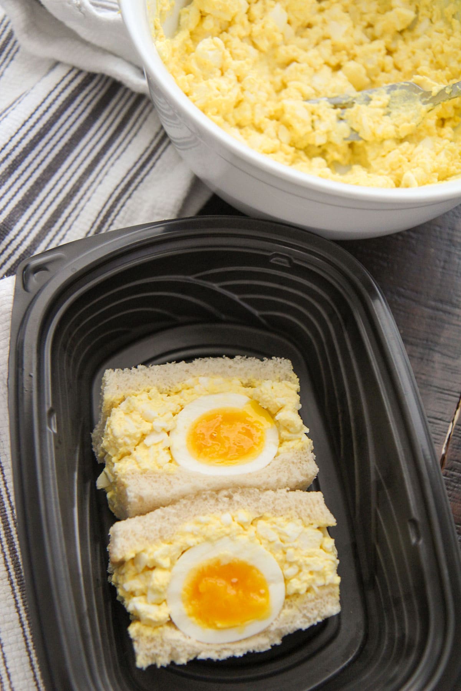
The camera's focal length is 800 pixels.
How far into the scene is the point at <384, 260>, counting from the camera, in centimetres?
39.8 cm or so.

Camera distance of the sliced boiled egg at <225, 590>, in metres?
It's 0.328 m away.

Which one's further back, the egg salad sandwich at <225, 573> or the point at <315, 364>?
Farther: the point at <315, 364>

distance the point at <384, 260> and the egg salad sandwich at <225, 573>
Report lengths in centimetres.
approx 17.2 cm

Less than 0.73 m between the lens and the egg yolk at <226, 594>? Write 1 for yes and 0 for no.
1

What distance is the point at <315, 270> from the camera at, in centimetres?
The point at <315, 270> sits about 35.6 cm away.

